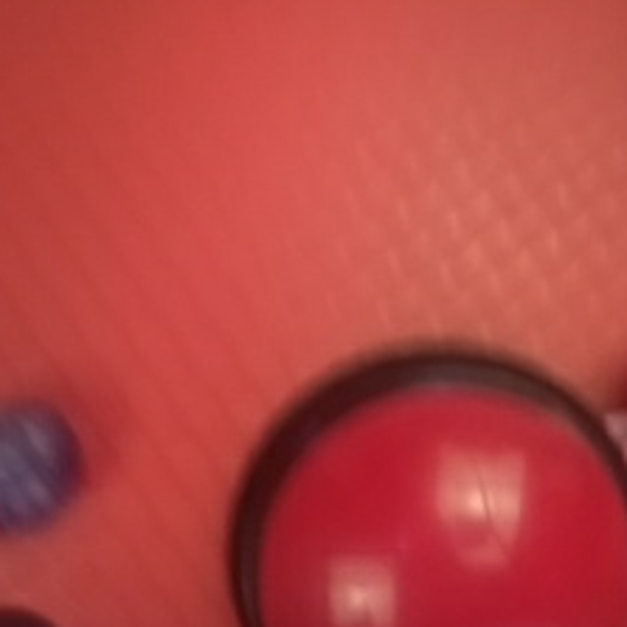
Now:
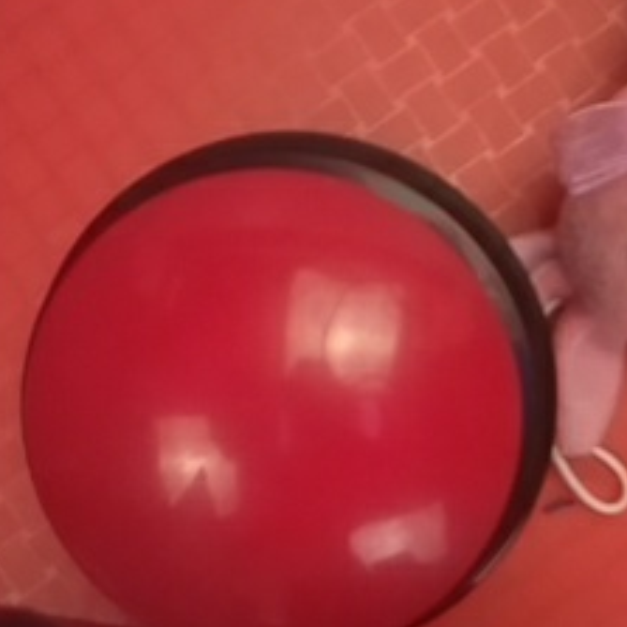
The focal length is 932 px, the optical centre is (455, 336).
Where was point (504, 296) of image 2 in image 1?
[608, 471]
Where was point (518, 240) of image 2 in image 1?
[609, 418]
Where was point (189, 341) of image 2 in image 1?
[399, 522]
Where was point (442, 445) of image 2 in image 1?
[582, 596]
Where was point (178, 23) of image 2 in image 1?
[340, 243]
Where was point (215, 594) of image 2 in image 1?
out of view
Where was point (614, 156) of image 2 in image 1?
out of view
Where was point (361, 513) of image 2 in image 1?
out of view
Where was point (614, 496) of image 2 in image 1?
out of view
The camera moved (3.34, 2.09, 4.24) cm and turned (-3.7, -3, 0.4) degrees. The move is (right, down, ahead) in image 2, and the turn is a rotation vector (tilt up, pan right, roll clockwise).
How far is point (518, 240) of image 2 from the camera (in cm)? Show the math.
In image 1: (609, 418)
Lens distortion: small
With the camera's turn undone = (609, 418) rotated by (3.7, 3, -0.4) degrees = (659, 357)
Shift in x = 659 − 518 = 141 px
Pixels from centre = 659 − 455 = 204 px
Depth = (focal length × move right − pixels from centre × move ahead) / shift = (932 × 3.34 − 204 × 4.24) / 141 = (3112.88 − 864.96) / 141 = 2247.92 / 141 = 15.9 cm
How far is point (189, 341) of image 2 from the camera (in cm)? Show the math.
In image 1: (399, 522)
Lens distortion: small
With the camera's turn undone = (399, 522) rotated by (3.7, 3, -0.4) degrees = (449, 460)
Shift in x = 449 − 189 = 260 px
Pixels from centre = 449 − 455 = -6 px
Depth = (focal length × move right − pixels from centre × move ahead) / shift = (932 × 3.34 − (-6) × 4.24) / 260 = (3112.88 − (-25.44)) / 260 = 3138.32 / 260 = 12.1 cm
